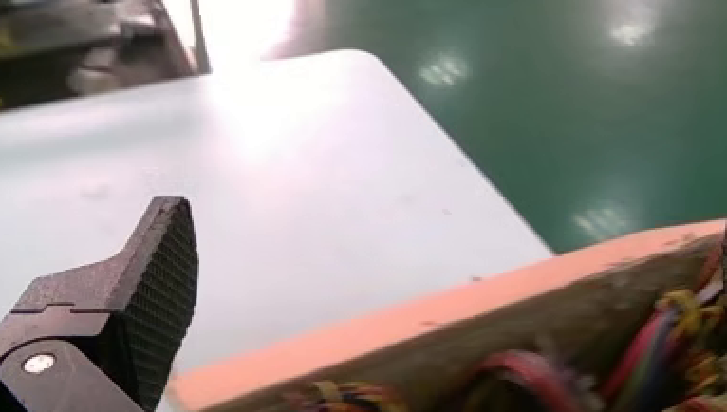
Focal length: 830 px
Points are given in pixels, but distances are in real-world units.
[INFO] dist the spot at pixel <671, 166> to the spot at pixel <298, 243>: 184.8cm.
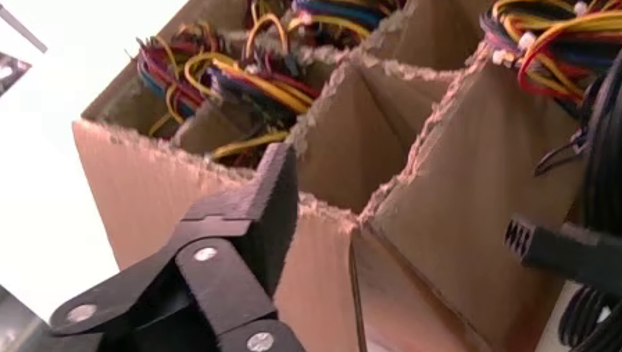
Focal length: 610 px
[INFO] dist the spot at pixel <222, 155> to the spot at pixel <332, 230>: 13.3cm.
